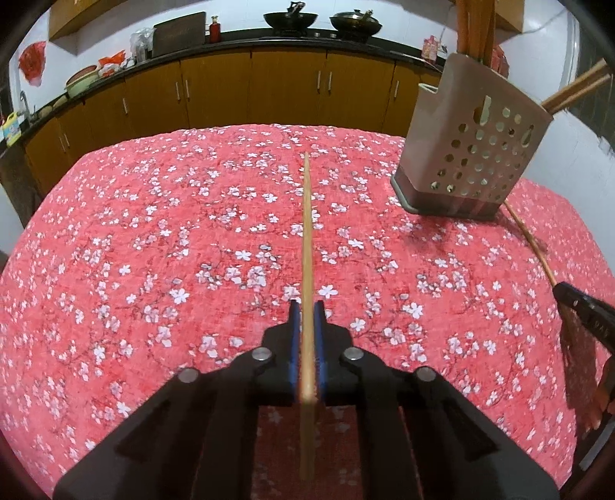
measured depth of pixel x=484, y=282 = 0.149 m
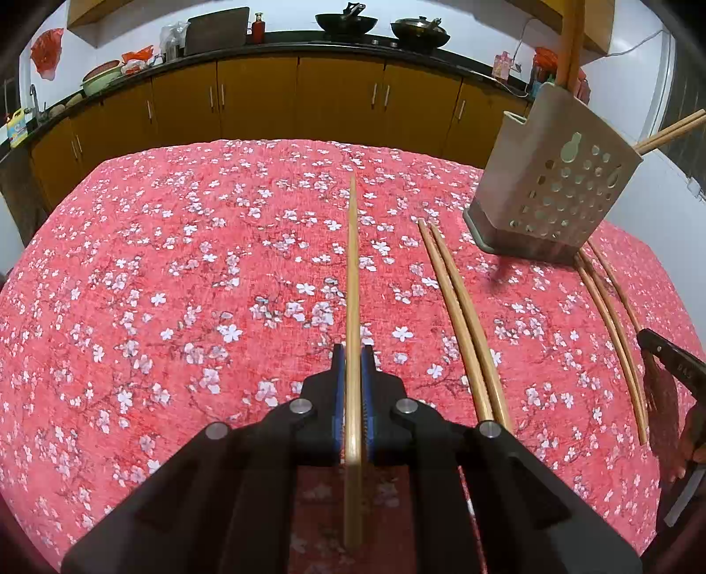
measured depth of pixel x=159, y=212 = 0.184 m
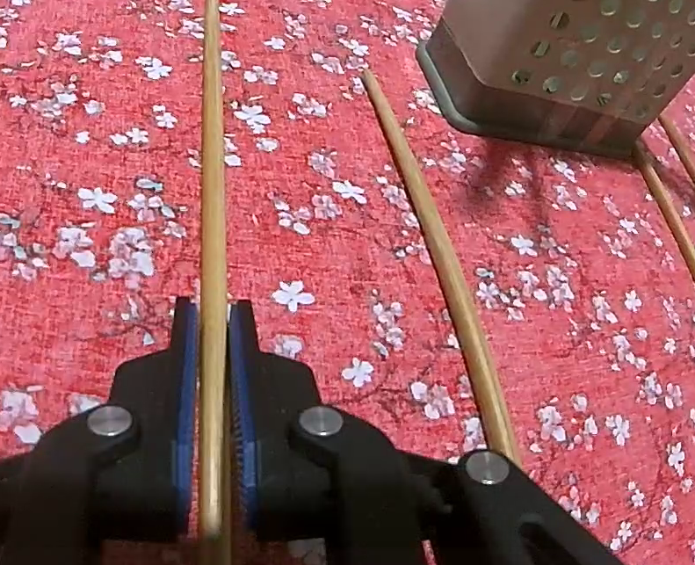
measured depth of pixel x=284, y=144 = 0.171 m
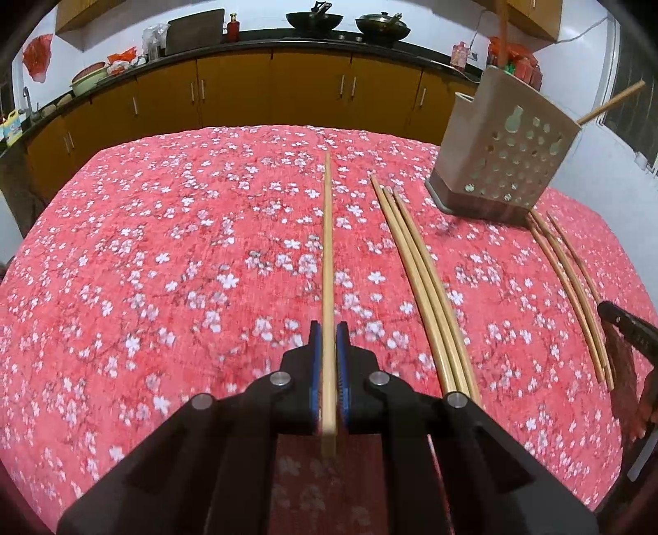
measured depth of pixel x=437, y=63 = 0.883 m
